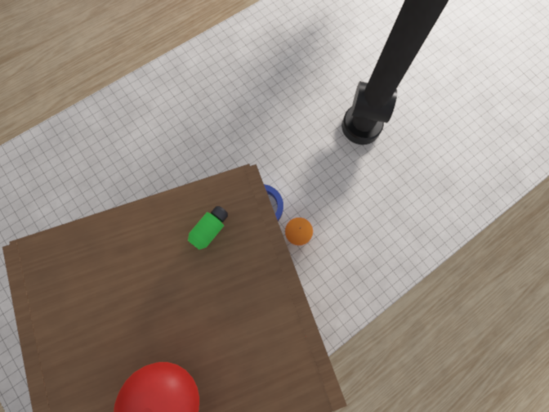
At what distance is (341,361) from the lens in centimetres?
151.6

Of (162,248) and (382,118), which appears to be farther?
(382,118)

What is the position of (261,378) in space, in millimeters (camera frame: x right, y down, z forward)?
(-13, 181, 406)

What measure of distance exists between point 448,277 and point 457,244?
2.651ft

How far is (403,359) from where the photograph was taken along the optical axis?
4.994 feet

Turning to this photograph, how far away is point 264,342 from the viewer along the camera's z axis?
1.366 feet

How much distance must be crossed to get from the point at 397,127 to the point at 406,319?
0.92 meters

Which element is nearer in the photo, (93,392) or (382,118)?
(93,392)

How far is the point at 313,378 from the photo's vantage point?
407mm

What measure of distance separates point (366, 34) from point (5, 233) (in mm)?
1024

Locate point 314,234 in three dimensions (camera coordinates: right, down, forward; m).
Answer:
(0.095, 0.066, 0.899)

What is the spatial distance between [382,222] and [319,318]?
269mm

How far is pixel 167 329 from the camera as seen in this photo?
418 millimetres

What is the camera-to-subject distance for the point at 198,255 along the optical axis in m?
0.44

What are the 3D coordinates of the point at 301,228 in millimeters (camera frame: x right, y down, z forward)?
(59, 49, 841)

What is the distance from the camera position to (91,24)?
192.3cm

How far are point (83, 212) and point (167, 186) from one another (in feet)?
0.65

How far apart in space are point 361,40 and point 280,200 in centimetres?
51.8

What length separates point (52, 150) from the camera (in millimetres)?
944

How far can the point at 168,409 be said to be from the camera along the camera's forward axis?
1.104 ft
